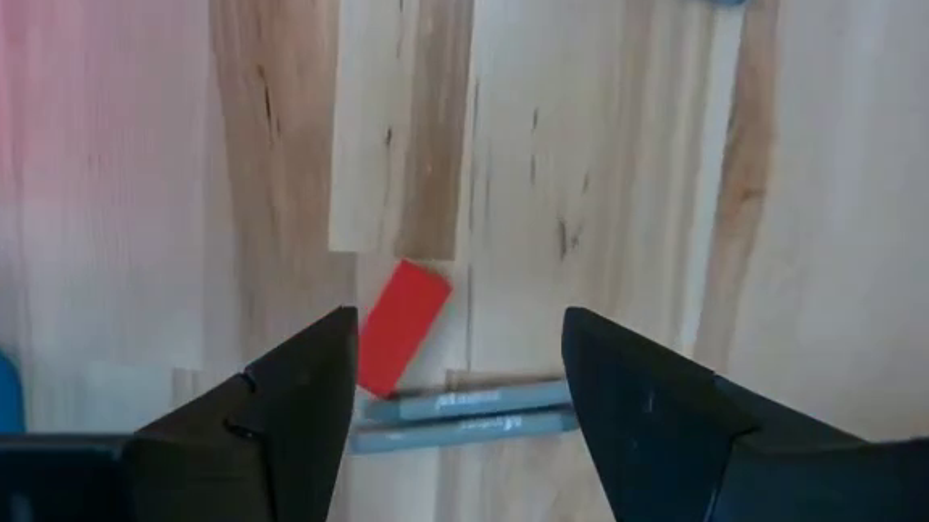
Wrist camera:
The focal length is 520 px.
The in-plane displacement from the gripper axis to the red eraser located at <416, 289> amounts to 13 millimetres to the left and 21 millimetres down.
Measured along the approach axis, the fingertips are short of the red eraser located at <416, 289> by 68 millimetres.
